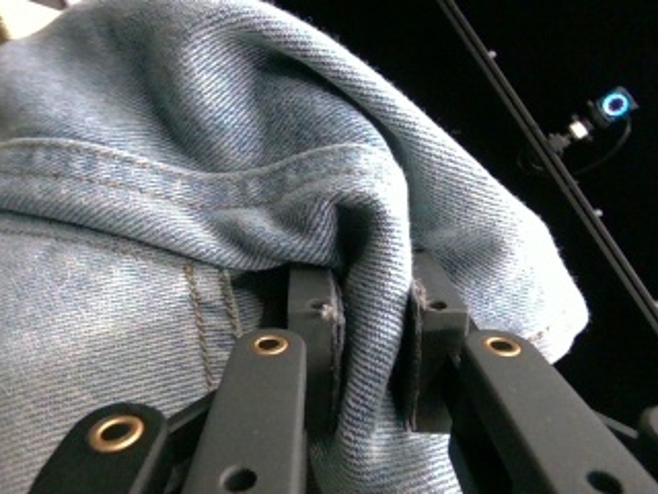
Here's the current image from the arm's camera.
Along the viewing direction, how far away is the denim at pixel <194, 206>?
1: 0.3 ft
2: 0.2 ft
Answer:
1: 0.3 ft
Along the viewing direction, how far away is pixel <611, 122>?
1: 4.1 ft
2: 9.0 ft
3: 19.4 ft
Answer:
1: 4.1 ft
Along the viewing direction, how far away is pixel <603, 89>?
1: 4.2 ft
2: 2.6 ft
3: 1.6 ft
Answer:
1: 4.2 ft
